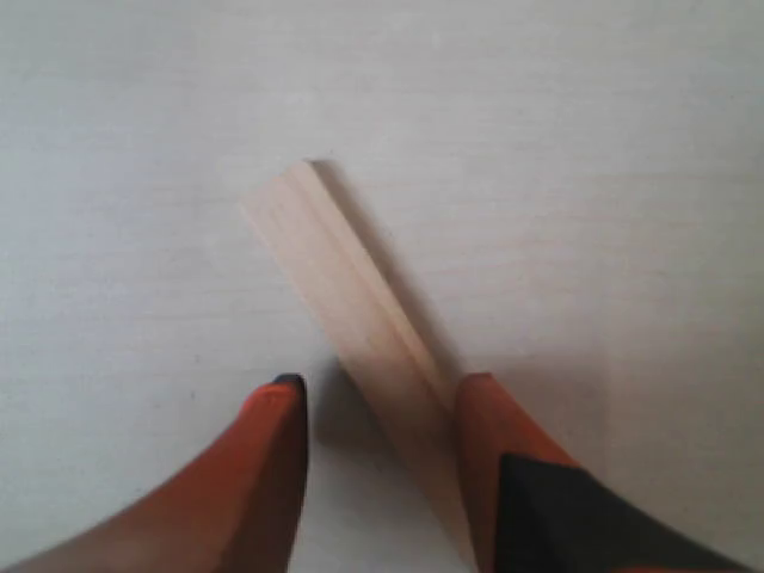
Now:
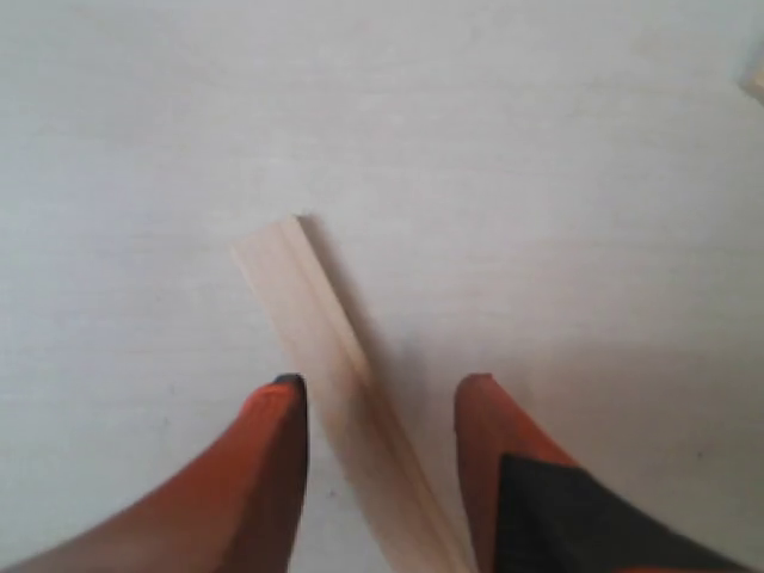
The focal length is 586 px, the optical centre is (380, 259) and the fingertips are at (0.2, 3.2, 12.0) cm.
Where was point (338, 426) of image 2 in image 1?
[380, 392]
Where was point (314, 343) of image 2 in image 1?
[347, 304]
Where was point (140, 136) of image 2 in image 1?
[141, 73]
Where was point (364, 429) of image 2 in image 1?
[410, 398]
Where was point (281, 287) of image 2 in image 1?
[304, 242]
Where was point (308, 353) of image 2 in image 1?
[341, 316]
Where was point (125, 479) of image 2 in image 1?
[154, 457]
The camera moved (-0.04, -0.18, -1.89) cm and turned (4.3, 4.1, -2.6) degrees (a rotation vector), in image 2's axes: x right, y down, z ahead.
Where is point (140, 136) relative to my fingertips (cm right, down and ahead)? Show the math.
Match in image 1: (141, 73)
Lens distortion: small
Without the rotation = (141, 73) rotated by (-4.3, -4.1, 2.6) degrees = (104, 104)
Disparity in x = 104 − 140 = -36 px
Pixels from centre = 104 − 380 = -276 px
Depth = (focal length × move right − pixels from centre × move ahead) / disparity = (586 × (-0.04) − (-276) × (-1.89)) / (-36) = (-23.44 − 521.64) / (-36) = -545.08 / (-36) = 15.1 cm
Right of the camera = (x − centre x) × depth / focal length = (140 − 380) × 15.1 / 586 = -6.2 cm
Down from the camera = (y − centre y) × depth / focal length = (136 − 259) × 15.1 / 586 = -3.2 cm
From the fingertips = (right, down, depth) − fingertips = (-6.2, -3.2, 15.1) − (0.2, 3.2, 12.0) = (-6.4, -6.4, 3.1) cm
Between the fingers? no
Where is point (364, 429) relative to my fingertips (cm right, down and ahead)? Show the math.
Match in image 1: (410, 398)
Lens distortion: small
Without the rotation = (410, 398) rotated by (-4.3, -4.1, 2.6) degrees = (361, 446)
Disparity in y = 446 − 429 = 17 px
Pixels from centre = 446 − 259 = 187 px
Depth = (focal length × move down − pixels from centre × move ahead) / disparity = (586 × (-0.18) − 187 × (-1.89)) / 17 = (-105.48 − (-353.43)) / 17 = 247.95 / 17 = 14.6 cm
Right of the camera = (x − centre x) × depth / focal length = (364 − 380) × 14.6 / 586 = -0.4 cm
Down from the camera = (y − centre y) × depth / focal length = (429 − 259) × 14.6 / 586 = 4.2 cm
From the fingertips = (right, down, depth) − fingertips = (-0.4, 4.2, 14.6) − (0.2, 3.2, 12.0) = (-0.6, 1.0, 2.6) cm
Between the fingers? no
